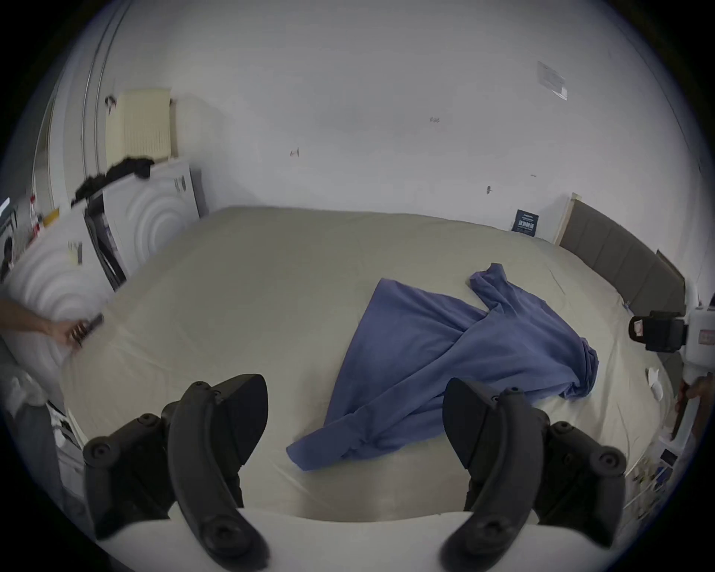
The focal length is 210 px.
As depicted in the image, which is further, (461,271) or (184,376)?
(461,271)

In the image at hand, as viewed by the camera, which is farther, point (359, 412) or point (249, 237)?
point (249, 237)

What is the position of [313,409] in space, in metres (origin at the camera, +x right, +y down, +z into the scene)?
(-0.060, 0.167, 0.253)

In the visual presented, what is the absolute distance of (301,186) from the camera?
3.164 feet

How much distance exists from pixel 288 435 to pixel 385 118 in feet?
3.612

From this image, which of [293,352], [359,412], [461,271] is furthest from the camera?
[461,271]

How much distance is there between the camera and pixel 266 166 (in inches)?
35.81

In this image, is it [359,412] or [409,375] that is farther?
[409,375]

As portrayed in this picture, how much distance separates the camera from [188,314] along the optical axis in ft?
1.200

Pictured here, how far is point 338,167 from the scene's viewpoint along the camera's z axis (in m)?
0.899

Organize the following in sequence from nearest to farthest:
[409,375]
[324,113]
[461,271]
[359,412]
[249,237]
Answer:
[359,412], [409,375], [461,271], [249,237], [324,113]

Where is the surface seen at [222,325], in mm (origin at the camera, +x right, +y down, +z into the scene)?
(-265, 76, 354)

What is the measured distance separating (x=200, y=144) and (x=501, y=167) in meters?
1.644

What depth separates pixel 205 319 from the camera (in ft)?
1.189

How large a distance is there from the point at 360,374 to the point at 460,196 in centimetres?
100.3

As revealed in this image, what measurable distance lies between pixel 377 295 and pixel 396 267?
149mm

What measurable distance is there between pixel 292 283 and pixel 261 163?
33.10 inches

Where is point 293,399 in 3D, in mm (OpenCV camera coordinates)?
(-90, 158, 261)

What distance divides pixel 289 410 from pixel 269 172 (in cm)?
108.4

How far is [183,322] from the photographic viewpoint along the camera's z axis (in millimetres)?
348

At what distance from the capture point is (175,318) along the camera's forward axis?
1.154 ft

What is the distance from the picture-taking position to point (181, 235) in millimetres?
693

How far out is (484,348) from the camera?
0.315m
